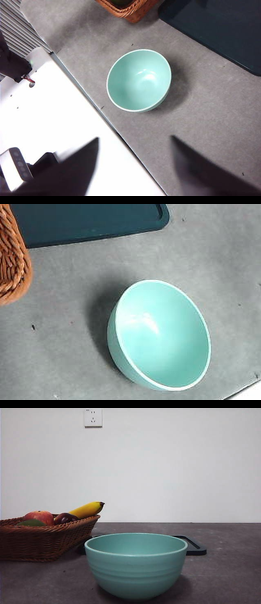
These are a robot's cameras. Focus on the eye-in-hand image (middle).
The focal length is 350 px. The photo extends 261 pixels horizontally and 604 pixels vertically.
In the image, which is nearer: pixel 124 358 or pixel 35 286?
pixel 124 358

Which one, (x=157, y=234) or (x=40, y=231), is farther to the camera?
(x=157, y=234)

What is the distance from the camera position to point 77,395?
34.4cm

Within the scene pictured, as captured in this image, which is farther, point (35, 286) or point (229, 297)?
point (229, 297)

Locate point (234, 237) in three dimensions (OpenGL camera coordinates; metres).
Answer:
(0.170, 0.105, -0.604)

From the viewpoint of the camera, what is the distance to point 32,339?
341 mm

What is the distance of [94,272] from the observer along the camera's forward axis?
0.42 m

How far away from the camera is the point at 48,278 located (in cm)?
38.0

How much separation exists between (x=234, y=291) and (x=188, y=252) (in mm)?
95

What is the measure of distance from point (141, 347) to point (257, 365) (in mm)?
198

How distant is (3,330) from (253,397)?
33.9 cm

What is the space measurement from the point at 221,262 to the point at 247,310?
8.3 cm

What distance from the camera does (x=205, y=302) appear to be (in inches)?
19.80

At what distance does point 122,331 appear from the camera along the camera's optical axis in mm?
401

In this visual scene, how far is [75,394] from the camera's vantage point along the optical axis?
1.123 feet

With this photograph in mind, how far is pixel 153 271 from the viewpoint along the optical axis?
473mm

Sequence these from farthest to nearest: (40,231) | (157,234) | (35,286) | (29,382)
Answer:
1. (157,234)
2. (40,231)
3. (35,286)
4. (29,382)

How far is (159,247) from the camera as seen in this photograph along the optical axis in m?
0.49

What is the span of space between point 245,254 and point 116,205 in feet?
0.80

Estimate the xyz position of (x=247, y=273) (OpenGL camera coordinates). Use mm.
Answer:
(185, 44, -582)

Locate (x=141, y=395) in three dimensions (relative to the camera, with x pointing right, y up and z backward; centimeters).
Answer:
(1.2, -10.4, -38.6)

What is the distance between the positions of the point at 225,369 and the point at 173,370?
0.11 metres

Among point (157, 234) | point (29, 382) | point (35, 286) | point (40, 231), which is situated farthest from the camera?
point (157, 234)
